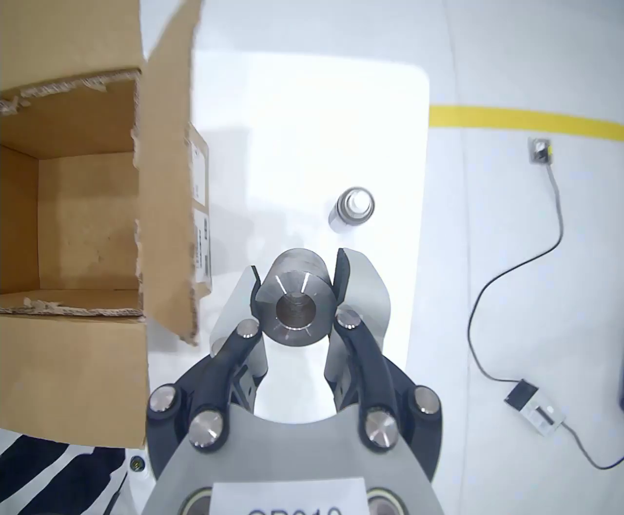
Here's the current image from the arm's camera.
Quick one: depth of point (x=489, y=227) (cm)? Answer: ~97 centimeters
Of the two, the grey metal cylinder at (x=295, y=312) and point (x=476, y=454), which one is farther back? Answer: point (x=476, y=454)
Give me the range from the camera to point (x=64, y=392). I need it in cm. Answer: ~20 centimeters
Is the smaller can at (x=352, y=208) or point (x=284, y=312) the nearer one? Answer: point (x=284, y=312)
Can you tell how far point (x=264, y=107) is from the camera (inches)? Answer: ~14 inches
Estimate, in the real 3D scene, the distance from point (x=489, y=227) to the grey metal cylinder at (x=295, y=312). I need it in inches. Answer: ~46 inches
